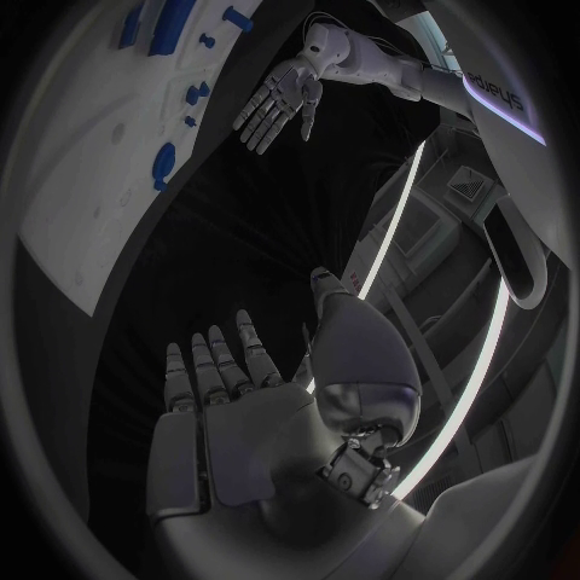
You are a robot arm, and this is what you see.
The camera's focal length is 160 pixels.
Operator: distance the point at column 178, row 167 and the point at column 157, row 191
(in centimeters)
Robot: 8.2 cm
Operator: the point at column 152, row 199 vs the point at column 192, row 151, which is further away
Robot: the point at column 192, row 151
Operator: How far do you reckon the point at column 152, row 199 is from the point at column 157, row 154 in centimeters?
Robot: 9.2 cm
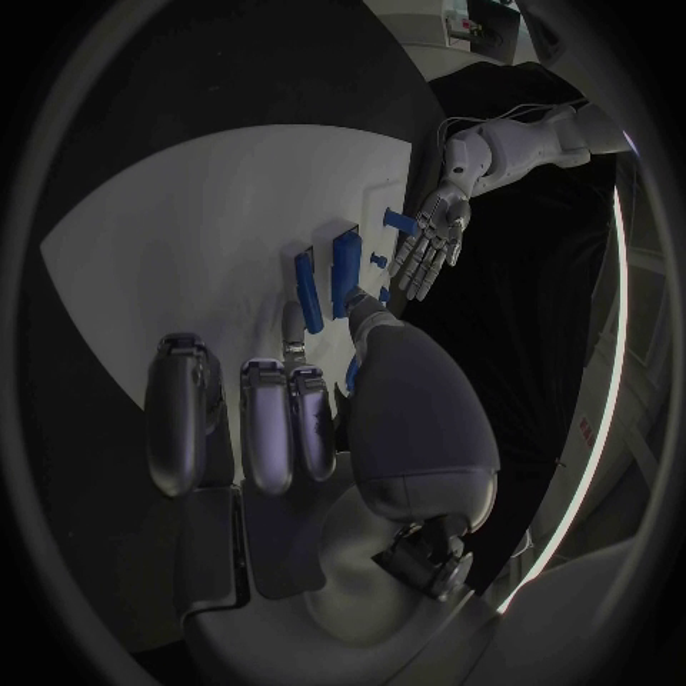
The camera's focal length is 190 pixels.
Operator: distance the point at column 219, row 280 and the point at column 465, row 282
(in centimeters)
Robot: 84.0 cm
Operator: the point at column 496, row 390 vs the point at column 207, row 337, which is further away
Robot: the point at column 496, row 390
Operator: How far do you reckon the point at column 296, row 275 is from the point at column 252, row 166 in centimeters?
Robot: 6.3 cm
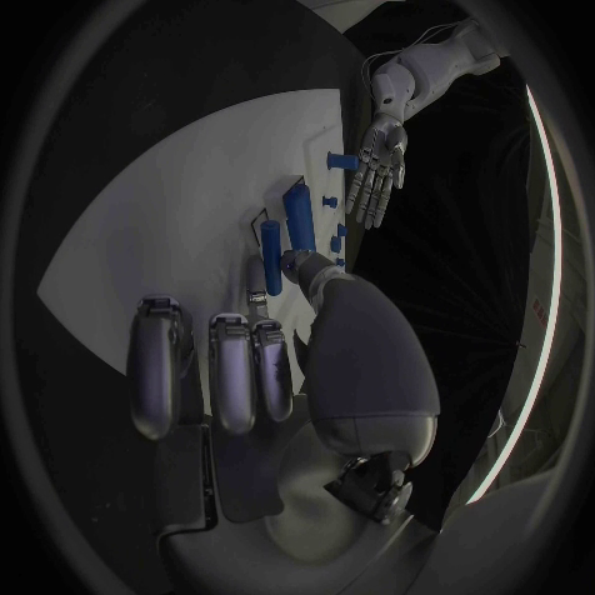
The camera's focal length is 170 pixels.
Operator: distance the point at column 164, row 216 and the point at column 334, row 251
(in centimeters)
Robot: 27.1 cm
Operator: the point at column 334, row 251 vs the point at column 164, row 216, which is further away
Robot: the point at column 334, row 251
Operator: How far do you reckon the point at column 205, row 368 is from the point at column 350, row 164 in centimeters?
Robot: 24.7 cm
